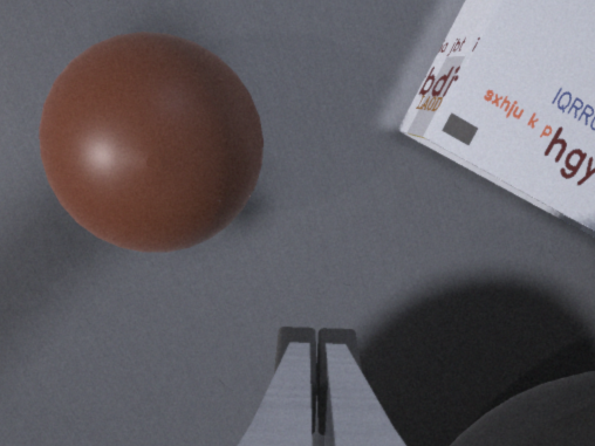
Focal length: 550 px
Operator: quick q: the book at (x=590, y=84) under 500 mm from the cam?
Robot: Yes.
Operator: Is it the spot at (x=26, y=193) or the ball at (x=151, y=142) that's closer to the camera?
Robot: The ball at (x=151, y=142).
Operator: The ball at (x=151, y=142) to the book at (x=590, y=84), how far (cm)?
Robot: 15.4 cm.
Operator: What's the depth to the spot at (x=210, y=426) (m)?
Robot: 0.223 m.
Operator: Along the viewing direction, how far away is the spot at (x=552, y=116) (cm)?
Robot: 19.3 cm.
